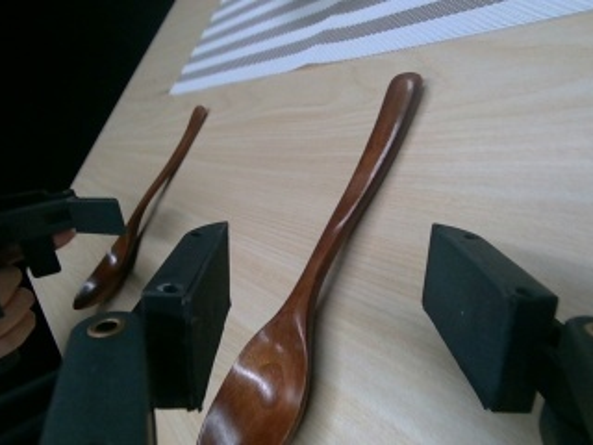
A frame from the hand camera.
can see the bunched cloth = No.
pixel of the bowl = Bowl not found.
